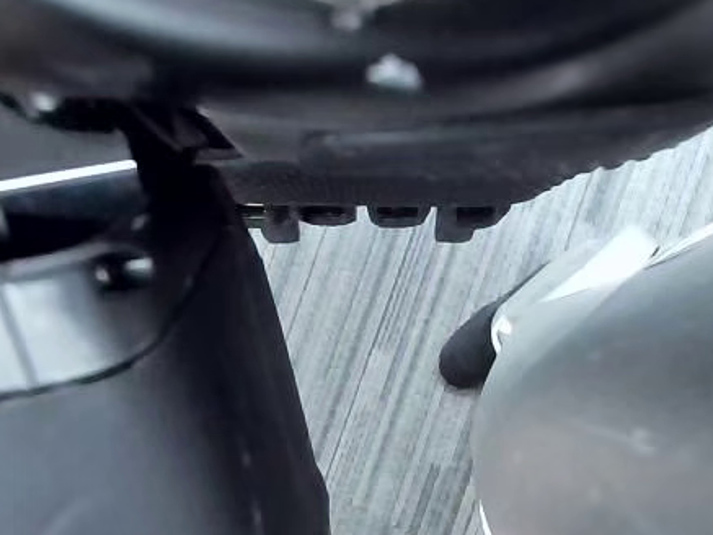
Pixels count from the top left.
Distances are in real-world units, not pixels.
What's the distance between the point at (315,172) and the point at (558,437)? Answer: It's about 0.086 metres.
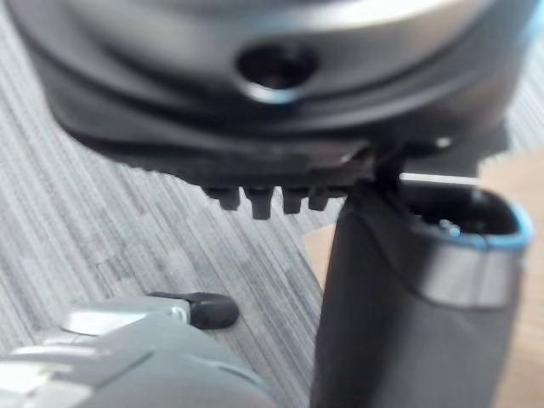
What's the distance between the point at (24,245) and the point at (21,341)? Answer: It's about 0.167 metres.
